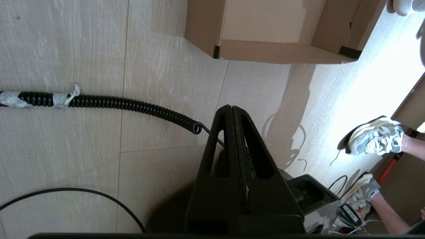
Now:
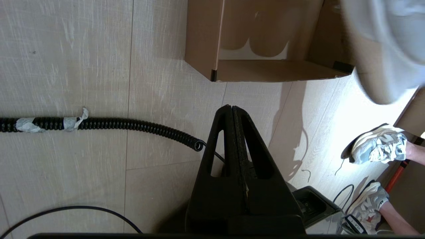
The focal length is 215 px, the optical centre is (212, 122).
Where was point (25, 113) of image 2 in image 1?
[9, 86]
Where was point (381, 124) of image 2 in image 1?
[378, 116]
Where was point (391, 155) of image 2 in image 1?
[387, 147]
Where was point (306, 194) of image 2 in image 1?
[304, 182]
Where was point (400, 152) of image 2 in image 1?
[396, 144]
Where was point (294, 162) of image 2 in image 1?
[291, 151]
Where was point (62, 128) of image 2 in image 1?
[51, 104]
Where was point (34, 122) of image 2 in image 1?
[19, 96]
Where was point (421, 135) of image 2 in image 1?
[418, 128]
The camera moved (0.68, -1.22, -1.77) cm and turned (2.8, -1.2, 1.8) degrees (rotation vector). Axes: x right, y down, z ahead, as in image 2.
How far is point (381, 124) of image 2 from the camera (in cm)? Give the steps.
Same point in image 1: (378, 116)
Lens distortion: small
Corrected for the turn = (378, 116) rotated by (-2.8, 1.2, -1.8) degrees = (385, 121)
Disparity in x = 385 - 381 = 4 px, too small to triangulate
Estimated depth ~ 89.9 cm
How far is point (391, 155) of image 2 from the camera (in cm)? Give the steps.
Same point in image 1: (387, 147)
Lens distortion: small
Corrected for the turn = (387, 147) rotated by (-2.8, 1.2, -1.8) degrees = (397, 153)
Disparity in x = 397 - 391 = 6 px, too small to triangulate
Estimated depth ~ 81.5 cm
